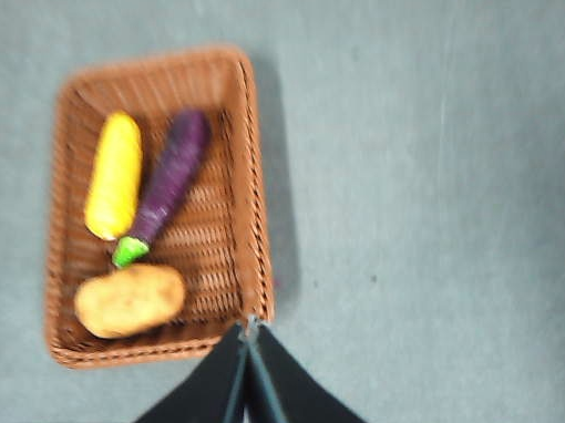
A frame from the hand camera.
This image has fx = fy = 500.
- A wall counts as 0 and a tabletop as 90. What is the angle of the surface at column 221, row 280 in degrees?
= 87
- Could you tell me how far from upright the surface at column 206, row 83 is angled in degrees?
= 19
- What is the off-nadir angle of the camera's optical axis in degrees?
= 21
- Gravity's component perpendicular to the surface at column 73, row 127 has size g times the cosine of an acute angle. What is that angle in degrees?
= 80
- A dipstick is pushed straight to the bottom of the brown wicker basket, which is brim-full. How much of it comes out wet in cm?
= 6.2
